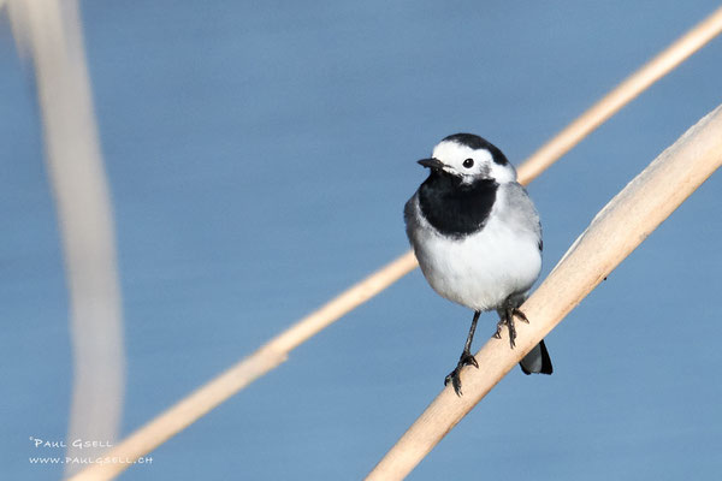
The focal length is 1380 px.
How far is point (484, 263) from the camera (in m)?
0.527
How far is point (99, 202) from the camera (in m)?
0.382
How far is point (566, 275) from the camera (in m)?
0.415
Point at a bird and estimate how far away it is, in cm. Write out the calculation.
Pixel: (477, 239)
Edges: (453, 136), (525, 372)
Apparent size = √((525 − 453)² + (372 − 136)²) = 247 px
Actual size ≈ 9.5 cm
Depth = focal length × actual size / apparent size = 1380 × 9.5 / 247 = 53.1 cm
